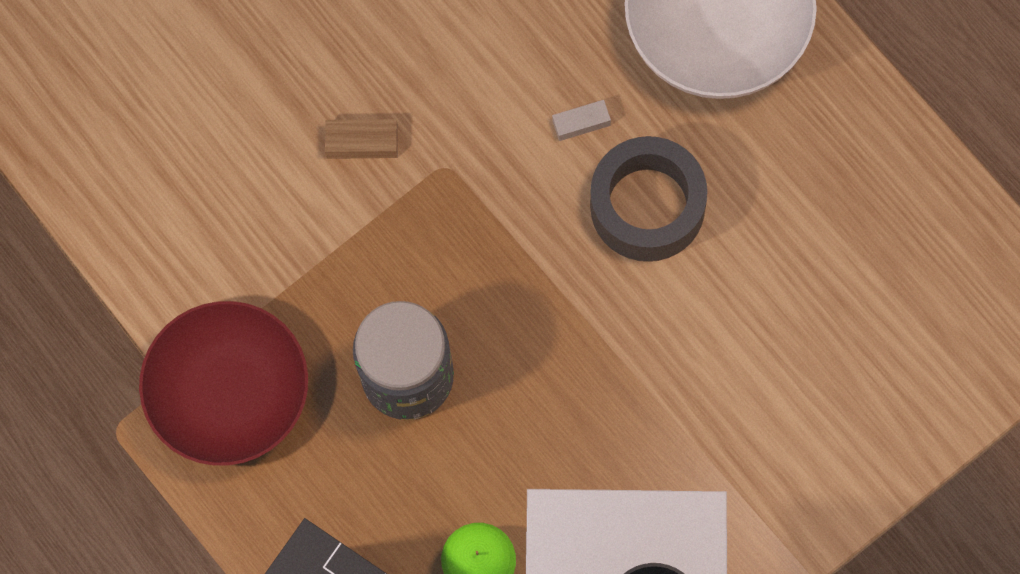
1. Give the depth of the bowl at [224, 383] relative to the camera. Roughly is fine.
2.5 metres from the camera.
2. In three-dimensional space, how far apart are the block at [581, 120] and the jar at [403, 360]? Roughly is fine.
Somewhere around 0.3 metres.
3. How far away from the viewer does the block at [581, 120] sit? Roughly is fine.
Roughly 2.6 metres.
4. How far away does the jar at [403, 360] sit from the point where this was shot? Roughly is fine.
The camera is 2.4 metres from the jar at [403, 360].
